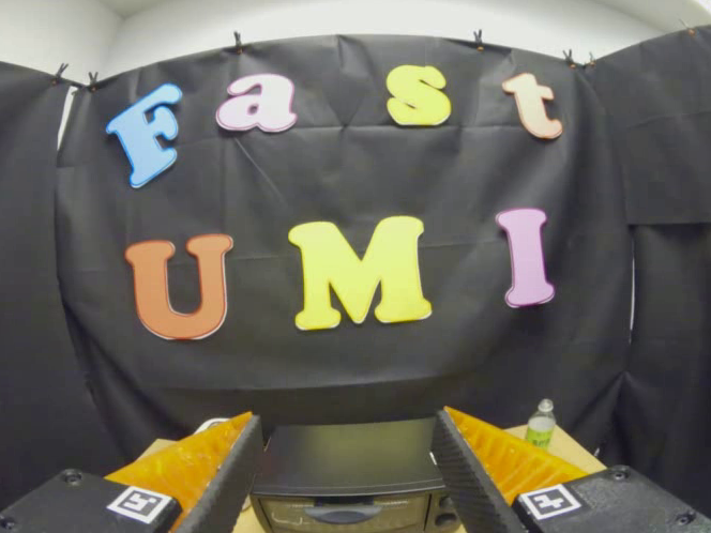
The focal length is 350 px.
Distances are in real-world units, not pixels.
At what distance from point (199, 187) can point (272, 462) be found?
2.681 ft

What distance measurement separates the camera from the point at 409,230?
0.936m

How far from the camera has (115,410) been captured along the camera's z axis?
0.779m

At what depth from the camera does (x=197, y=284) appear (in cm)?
86.1

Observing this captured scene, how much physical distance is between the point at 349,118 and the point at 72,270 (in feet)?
3.279

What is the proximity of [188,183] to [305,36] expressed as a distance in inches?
28.88

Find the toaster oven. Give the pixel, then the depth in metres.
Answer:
(350,498), 0.388 metres

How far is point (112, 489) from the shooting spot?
0.055 meters

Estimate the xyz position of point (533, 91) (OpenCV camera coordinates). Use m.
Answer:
(0.654, -0.746, 0.977)

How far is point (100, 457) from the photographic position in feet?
2.231

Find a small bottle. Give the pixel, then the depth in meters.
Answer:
[540, 421], 0.574 meters

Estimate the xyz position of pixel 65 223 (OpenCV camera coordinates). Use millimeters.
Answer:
(-915, -173, 791)

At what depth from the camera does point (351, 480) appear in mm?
429

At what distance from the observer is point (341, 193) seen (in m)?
0.923

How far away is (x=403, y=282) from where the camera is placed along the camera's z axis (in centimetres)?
91.7

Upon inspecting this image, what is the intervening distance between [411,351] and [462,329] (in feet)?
0.508
